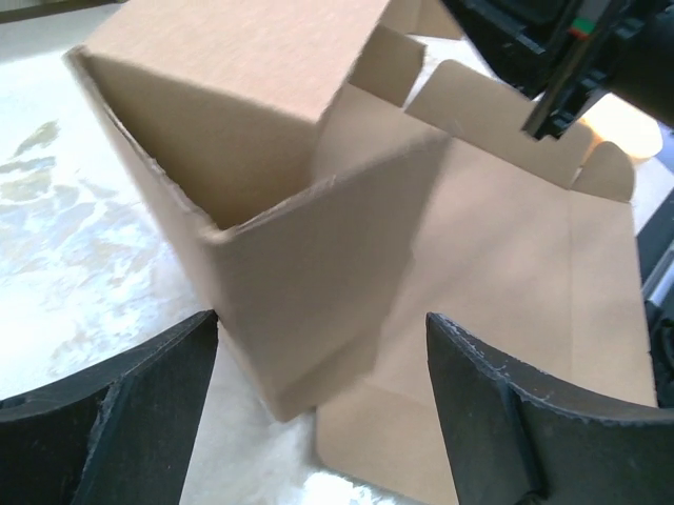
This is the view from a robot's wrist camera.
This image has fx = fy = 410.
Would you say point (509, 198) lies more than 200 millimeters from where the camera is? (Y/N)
Y
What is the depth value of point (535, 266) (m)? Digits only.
0.34
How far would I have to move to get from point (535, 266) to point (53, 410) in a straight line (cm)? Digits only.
35
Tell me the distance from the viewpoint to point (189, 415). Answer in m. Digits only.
0.12
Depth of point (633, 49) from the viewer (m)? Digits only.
0.15
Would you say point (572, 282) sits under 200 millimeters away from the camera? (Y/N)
N
